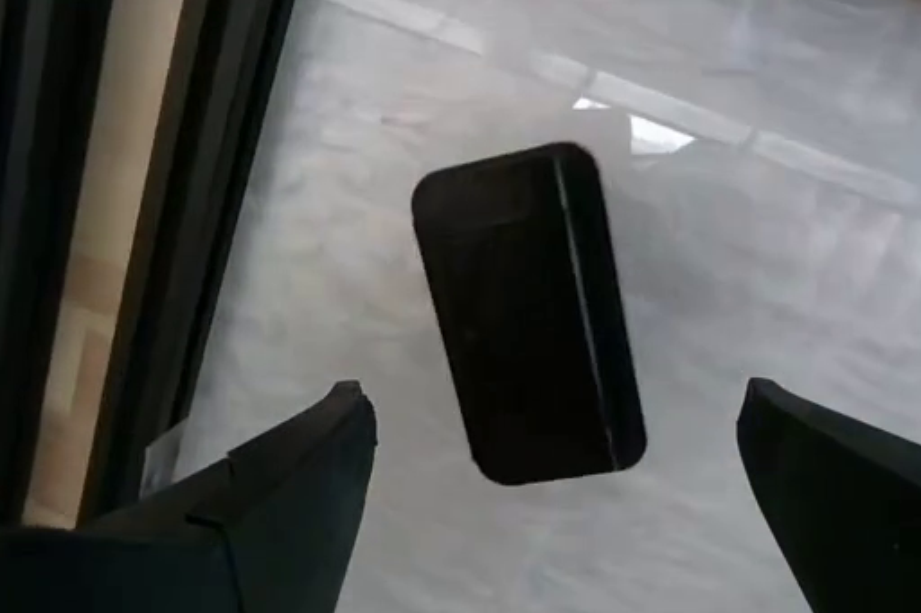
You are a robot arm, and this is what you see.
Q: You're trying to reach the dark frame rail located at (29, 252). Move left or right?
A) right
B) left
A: B)
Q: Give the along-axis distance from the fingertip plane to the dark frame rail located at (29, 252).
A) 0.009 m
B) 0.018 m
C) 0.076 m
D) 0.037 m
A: C)
